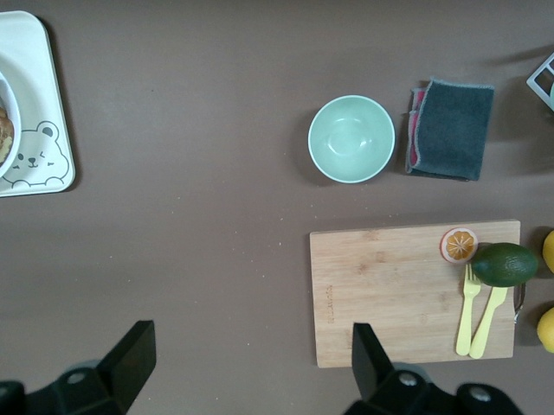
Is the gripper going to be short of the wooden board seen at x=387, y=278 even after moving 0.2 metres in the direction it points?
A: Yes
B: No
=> A
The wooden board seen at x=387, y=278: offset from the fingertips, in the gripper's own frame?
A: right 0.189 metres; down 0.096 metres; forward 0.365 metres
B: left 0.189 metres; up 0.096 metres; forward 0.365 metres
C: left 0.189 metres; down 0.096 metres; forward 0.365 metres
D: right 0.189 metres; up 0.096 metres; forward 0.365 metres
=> A
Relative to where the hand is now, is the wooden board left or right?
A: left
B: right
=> B
